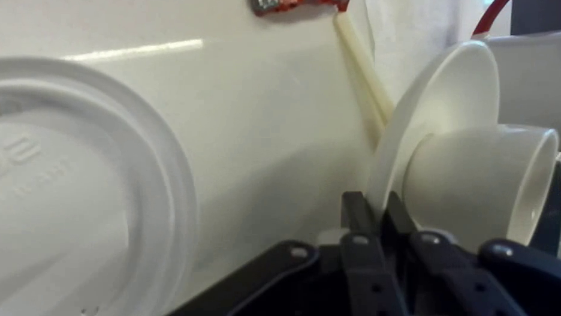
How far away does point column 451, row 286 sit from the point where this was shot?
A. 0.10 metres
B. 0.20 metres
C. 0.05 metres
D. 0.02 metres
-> A
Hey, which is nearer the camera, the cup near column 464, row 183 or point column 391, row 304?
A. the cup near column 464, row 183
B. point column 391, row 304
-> B
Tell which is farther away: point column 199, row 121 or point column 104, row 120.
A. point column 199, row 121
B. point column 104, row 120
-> A
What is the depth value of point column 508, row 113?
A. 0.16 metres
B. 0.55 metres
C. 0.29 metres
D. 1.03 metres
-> C
